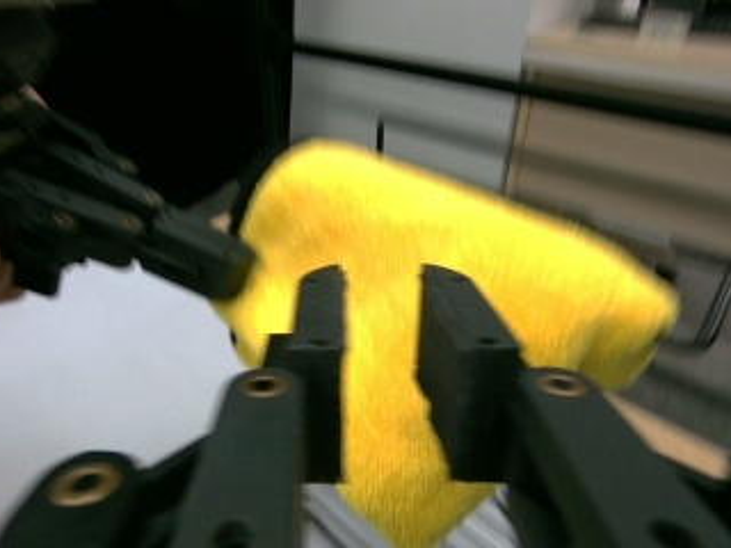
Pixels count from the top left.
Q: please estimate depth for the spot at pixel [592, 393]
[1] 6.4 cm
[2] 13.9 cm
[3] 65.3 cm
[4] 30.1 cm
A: 1
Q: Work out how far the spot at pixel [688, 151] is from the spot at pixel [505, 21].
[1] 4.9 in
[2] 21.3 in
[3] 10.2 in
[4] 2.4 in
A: 2
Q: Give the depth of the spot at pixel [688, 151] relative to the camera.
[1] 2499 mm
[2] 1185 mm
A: 2
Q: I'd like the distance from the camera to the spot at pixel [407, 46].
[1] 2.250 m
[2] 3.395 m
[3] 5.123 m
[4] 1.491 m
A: 4
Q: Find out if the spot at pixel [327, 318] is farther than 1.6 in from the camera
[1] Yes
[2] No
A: 1
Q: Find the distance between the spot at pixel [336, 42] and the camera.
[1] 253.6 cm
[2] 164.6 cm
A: 2
